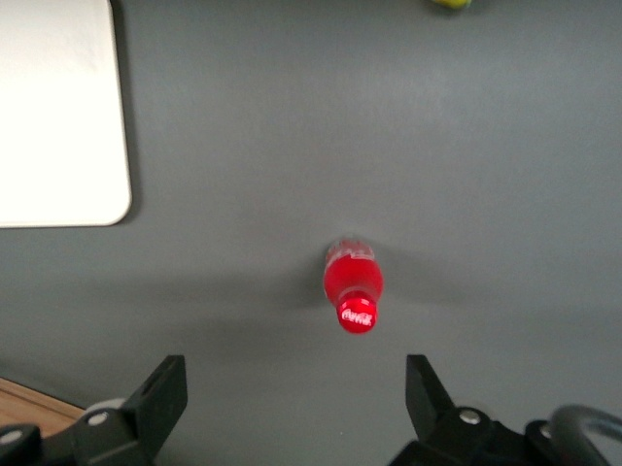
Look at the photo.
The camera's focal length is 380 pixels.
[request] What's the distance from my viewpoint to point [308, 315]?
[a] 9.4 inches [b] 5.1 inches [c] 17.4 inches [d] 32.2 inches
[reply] [c] 17.4 inches
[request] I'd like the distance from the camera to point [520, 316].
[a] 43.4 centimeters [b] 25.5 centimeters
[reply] [a] 43.4 centimeters
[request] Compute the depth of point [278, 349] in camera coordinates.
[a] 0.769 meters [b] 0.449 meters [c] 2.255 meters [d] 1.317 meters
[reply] [b] 0.449 meters
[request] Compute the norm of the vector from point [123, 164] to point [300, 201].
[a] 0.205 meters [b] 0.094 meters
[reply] [a] 0.205 meters
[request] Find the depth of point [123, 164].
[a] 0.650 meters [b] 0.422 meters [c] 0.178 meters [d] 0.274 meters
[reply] [b] 0.422 meters
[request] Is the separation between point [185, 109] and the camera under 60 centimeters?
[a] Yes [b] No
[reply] [a] Yes
